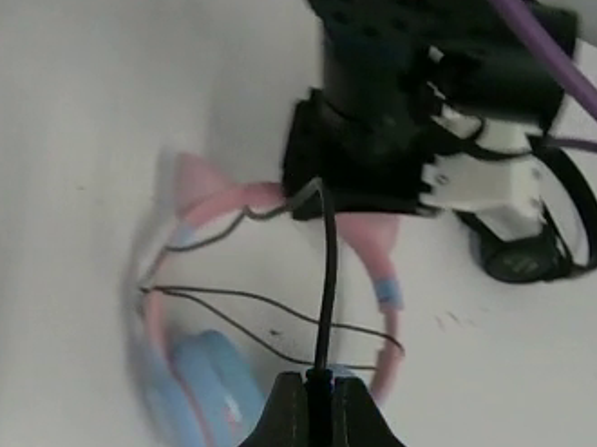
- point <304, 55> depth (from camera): 63 cm
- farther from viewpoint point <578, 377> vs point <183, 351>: Point <578, 377>
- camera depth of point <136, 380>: 49 cm
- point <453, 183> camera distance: 41 cm
